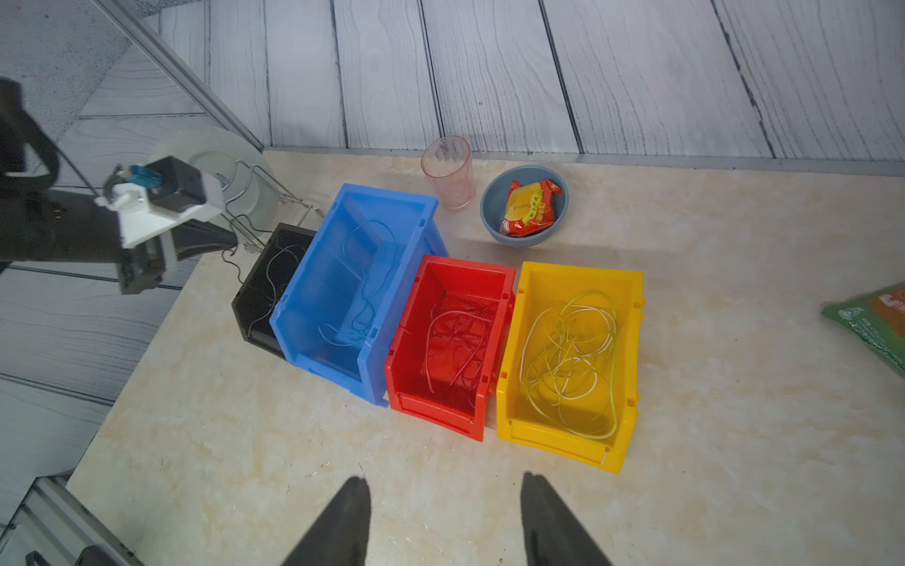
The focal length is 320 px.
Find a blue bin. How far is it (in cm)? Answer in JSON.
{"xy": [337, 313], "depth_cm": 47.1}
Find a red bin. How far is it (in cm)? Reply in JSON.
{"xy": [444, 358], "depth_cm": 42.0}
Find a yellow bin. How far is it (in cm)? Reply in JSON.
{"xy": [551, 286], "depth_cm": 36.2}
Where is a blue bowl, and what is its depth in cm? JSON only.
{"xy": [529, 173], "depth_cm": 45.1}
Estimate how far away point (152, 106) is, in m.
0.59
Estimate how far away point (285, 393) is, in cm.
47.9
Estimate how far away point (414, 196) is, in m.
0.39
